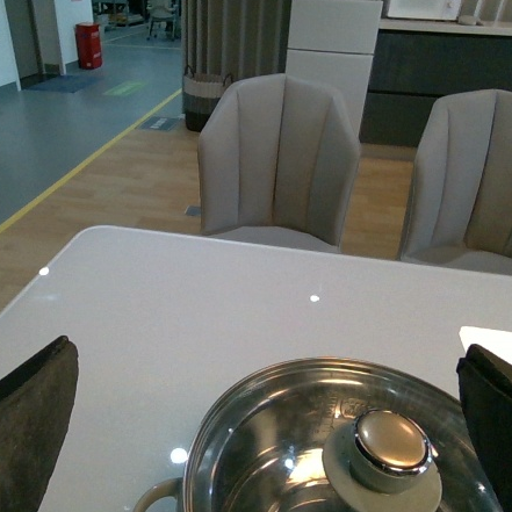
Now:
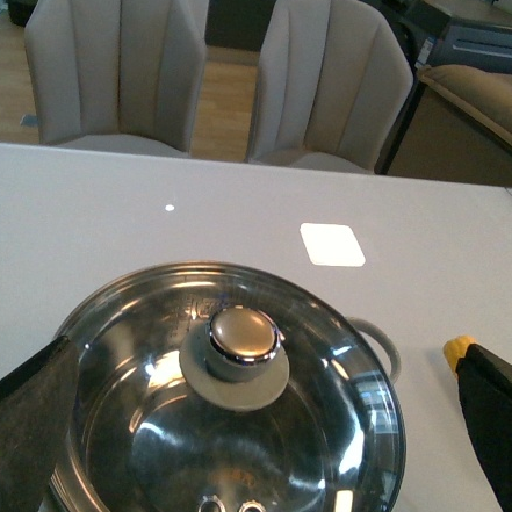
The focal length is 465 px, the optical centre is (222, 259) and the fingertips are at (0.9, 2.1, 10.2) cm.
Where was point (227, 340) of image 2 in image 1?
[373, 445]
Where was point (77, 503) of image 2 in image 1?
out of view
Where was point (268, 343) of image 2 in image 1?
[418, 455]
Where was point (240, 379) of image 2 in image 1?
[387, 489]
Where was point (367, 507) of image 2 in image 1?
out of view
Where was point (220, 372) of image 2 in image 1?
[364, 478]
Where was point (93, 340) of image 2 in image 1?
[239, 424]
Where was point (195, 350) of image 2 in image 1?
[339, 450]
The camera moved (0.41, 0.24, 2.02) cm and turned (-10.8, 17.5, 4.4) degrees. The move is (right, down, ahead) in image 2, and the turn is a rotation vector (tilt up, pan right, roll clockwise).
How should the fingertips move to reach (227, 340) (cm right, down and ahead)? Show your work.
Match in image 1: (373, 445)
Lens distortion: small
With the camera's turn undone = (373, 445) rotated by (10.8, -17.5, -4.4) degrees = (231, 337)
Disparity in x = 231 - 227 = 4 px, too small to triangulate
Estimated depth ≈ 27.2 cm
Right of the camera = (x - centre x) × depth / focal length = (227 - 222) × 27.2 / 465 = 0.3 cm
Down from the camera = (y - centre y) × depth / focal length = (340 - 259) × 27.2 / 465 = 4.7 cm
From the fingertips = (right, down, depth) - fingertips = (0.3, 4.7, 27.2) - (0.9, 2.1, 10.2) = (-0.6, 2.6, 17.0) cm
Between the fingers? no
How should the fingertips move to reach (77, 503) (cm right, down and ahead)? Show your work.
Match in image 1: out of view, so can't triangulate
Estimated depth ≈ 26.5 cm
Right of the camera ≈ -8.4 cm
Down from the camera ≈ 14.0 cm
From the fingertips = (right, down, depth) - fingertips = (-8.4, 14.0, 26.5) - (0.9, 2.1, 10.2) = (-9.3, 11.9, 16.3) cm
Between the fingers? no
